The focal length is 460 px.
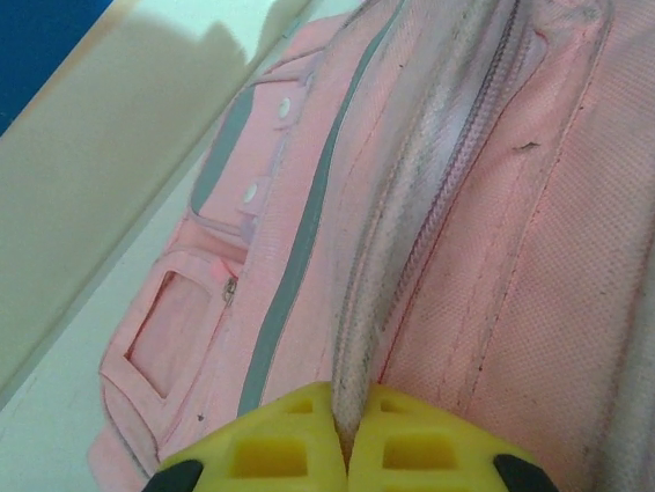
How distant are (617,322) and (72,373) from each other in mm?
462

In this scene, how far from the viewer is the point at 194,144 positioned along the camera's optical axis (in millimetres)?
479

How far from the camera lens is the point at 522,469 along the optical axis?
0.060 m

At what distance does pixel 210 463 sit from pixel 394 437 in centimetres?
2.8

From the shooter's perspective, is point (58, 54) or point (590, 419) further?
point (58, 54)

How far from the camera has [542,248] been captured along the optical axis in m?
0.086

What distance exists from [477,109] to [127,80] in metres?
0.405

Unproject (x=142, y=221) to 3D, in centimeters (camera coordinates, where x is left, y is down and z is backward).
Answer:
(18.9, -2.5, -47.0)

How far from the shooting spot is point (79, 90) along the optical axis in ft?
1.272

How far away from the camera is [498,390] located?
8.3cm

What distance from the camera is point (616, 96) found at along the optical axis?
0.090 metres

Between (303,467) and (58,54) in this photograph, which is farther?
(58,54)

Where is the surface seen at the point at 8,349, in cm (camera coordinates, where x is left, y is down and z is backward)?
(31.9, 10.3, -46.3)

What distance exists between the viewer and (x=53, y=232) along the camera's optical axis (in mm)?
434

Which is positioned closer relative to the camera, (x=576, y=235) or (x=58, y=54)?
(x=576, y=235)

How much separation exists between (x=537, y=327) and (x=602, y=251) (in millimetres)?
18

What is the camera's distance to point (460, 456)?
6.5 cm

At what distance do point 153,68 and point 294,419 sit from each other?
422 millimetres

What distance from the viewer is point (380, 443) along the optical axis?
0.069m

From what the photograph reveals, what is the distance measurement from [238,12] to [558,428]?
469mm

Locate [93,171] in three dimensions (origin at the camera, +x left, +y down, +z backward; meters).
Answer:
(0.220, -0.070, -0.430)
